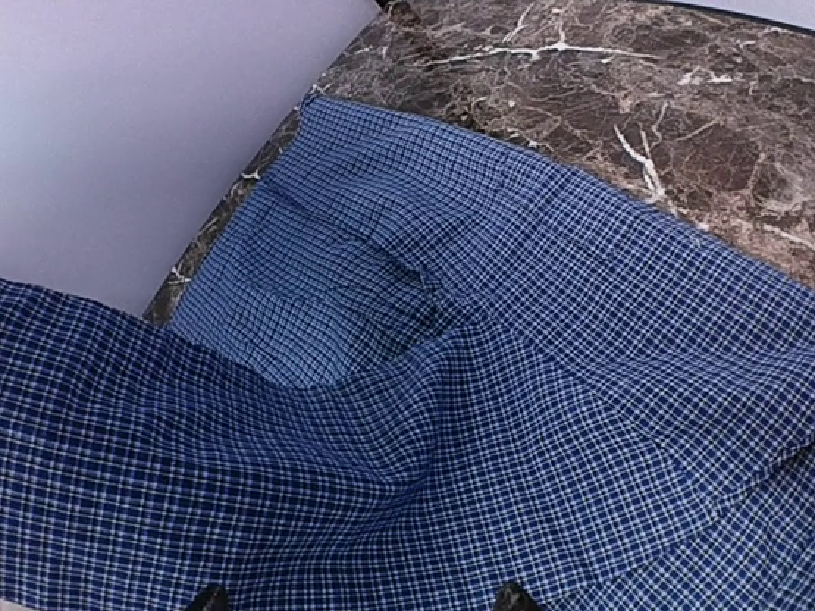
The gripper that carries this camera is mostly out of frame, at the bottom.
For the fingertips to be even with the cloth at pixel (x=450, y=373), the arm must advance 20.2 cm.
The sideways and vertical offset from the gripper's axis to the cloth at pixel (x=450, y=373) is 5.3 cm right and 5.2 cm down.
